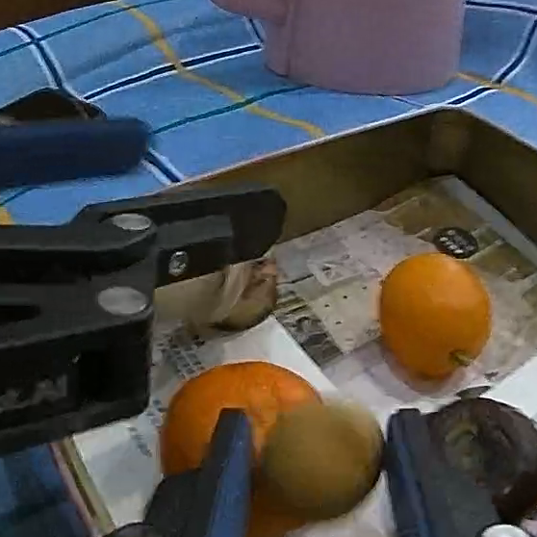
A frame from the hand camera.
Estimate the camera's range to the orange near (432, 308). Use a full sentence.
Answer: The distance from the camera to the orange near (432, 308) is 17.5 centimeters.
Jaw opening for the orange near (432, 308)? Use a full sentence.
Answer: The true width of the orange near (432, 308) is 3.6 centimeters.
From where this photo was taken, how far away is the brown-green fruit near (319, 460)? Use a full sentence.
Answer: Looking through the camera, the brown-green fruit near (319, 460) is about 10.8 centimeters away.
